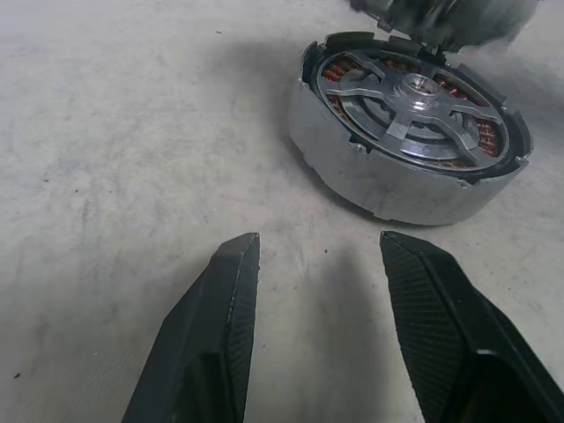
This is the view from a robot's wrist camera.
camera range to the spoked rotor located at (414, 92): 12.4 cm
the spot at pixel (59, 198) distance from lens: 10.9 cm
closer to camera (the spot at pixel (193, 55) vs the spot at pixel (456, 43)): the spot at pixel (456, 43)
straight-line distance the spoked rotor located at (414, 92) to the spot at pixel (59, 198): 12.5 cm
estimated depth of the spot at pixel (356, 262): 11.5 cm
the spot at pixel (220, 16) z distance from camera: 19.7 cm
